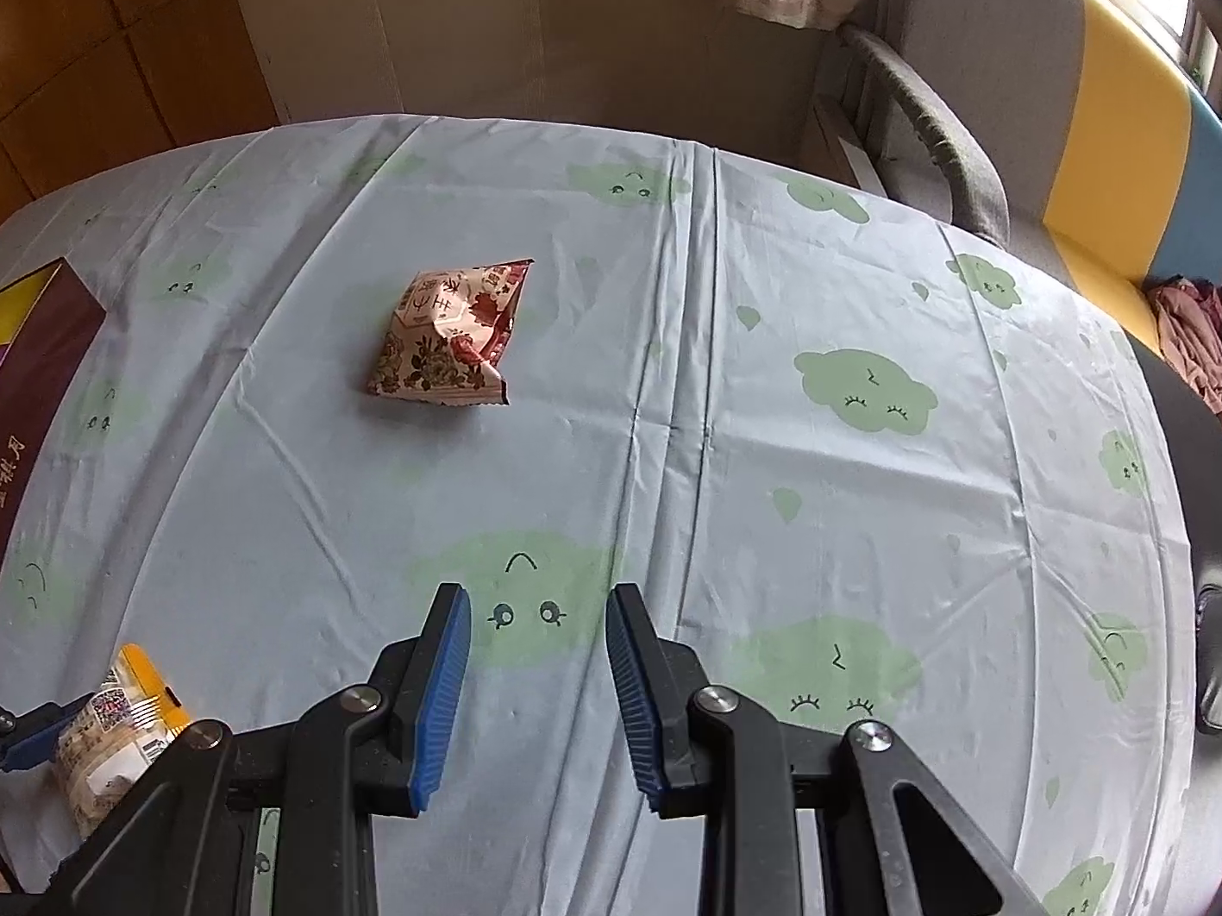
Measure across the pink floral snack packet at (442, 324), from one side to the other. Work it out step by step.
True size ≈ 4.5 cm
Opposite edges: (393, 316), (509, 336)
Size in pixels = √((509 - 393)² + (336 - 316)²) = 118 px
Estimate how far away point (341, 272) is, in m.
0.236
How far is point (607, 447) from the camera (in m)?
0.185
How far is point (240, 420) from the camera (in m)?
0.197
